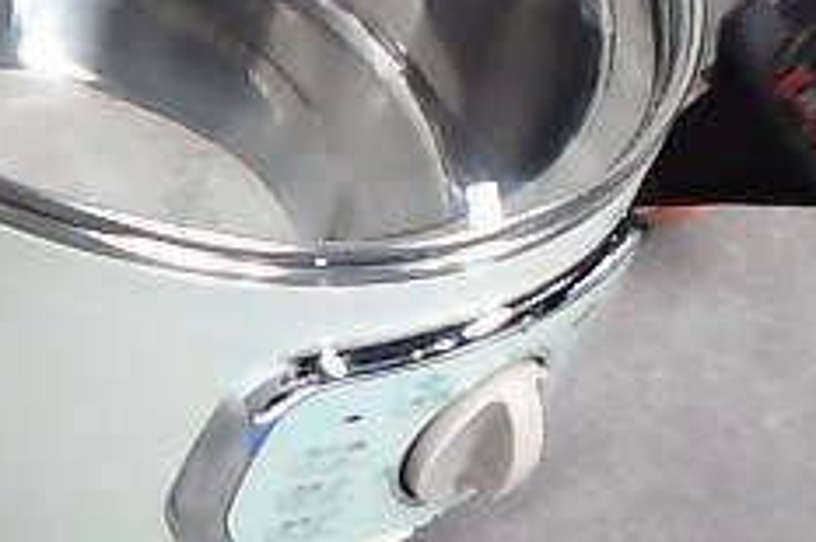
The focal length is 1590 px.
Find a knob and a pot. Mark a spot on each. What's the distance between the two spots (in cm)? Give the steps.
Knob: at (481, 438), depth ≈ 33.2 cm
Pot: at (117, 78), depth ≈ 45.7 cm
Difference across the image ≈ 14.5 cm
Depth difference = 45.7 - 33.2 = 12.5 cm
Total distance = √(difference across the image² + depth difference²) = √(14.5² + 12.5²) = 19.1 cm
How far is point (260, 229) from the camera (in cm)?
45.0
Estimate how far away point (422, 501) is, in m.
0.345
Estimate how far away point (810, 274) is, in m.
0.545
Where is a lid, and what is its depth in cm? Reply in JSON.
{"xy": [372, 36], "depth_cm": 43.6}
